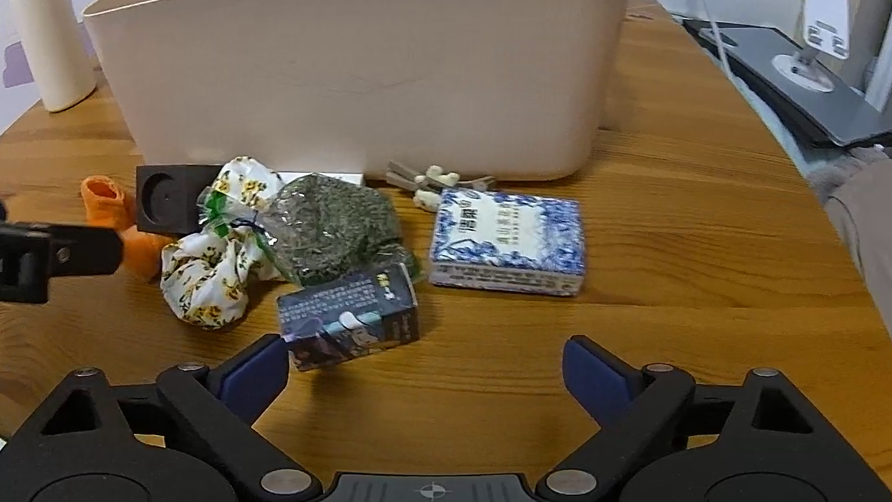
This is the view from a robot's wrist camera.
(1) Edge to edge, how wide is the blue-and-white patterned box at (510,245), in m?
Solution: 0.063 metres
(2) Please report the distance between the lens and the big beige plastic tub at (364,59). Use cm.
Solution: 19.5 centimetres
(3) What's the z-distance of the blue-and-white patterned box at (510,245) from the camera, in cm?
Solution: 19.2 centimetres
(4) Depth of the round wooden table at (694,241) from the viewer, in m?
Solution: 0.220 metres
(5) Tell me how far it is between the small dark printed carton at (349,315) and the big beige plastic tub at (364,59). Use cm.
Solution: 10.6 centimetres
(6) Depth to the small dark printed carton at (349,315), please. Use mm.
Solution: 168 millimetres
